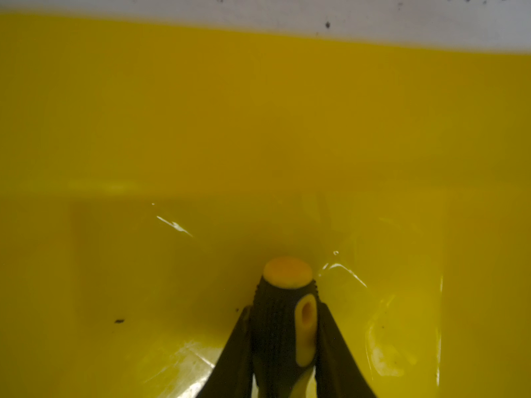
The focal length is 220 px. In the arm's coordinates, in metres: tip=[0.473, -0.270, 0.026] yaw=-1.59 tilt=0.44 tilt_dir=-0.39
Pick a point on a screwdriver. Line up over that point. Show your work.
Screwdriver: at (281, 320)
Where the gripper would land: (284, 321)
Offset right in the image: about -0.004 m
Offset up in the image: about 0.012 m
Image right, in the arm's axes = (cos(yaw), sin(yaw)) = (cos(-1.59), sin(-1.59)) = (-0.019, -1.000)
Image up, in the arm's axes = (-sin(yaw), cos(yaw)) = (1.000, -0.019)
Move = offset right * image right + offset up * image up = -0.004 * (-0.019, -1.000) + 0.012 * (1.000, -0.019) = (0.012, 0.004) m
Target = tip + move = (0.473, -0.270) + (0.012, 0.004) = (0.485, -0.266) m
Length of the move = sqrt(0.012^2 + 0.004^2) = 0.013 m
Lined up before moving (within 0.02 m)? 0.013 < 0.02, so yes
